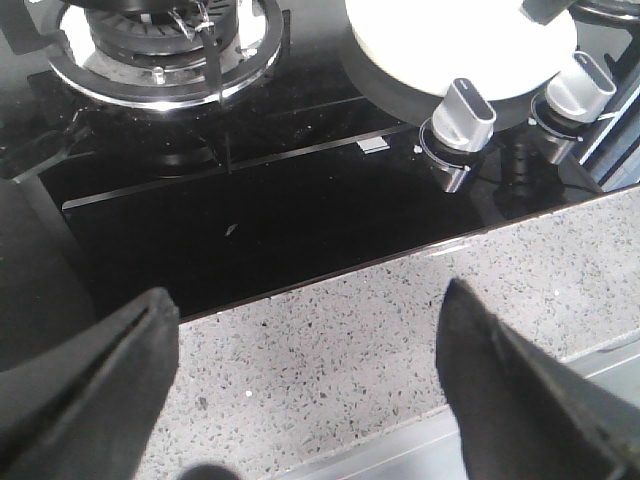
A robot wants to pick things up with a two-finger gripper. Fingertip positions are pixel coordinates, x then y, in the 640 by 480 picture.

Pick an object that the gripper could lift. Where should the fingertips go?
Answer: [[435, 99], [488, 163]]

